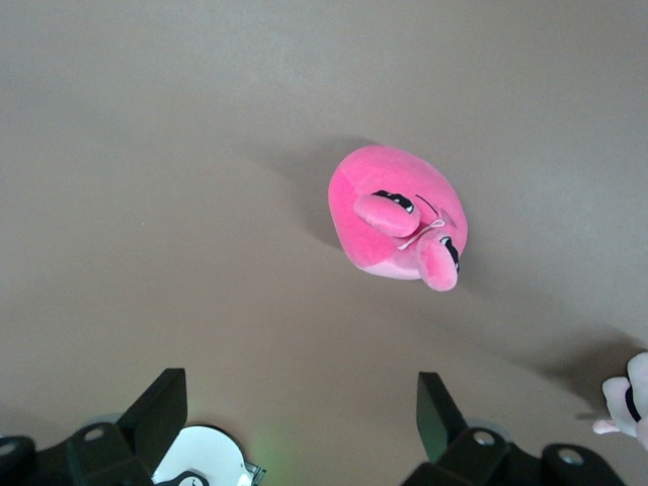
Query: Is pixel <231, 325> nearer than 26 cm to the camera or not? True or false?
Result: false
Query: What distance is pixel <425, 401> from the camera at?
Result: I'd say 13.7 cm.
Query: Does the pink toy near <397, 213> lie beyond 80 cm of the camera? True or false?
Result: false
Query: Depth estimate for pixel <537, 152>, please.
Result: I'd say 49.4 cm.
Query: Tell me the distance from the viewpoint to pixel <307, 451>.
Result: That's 64.9 cm.
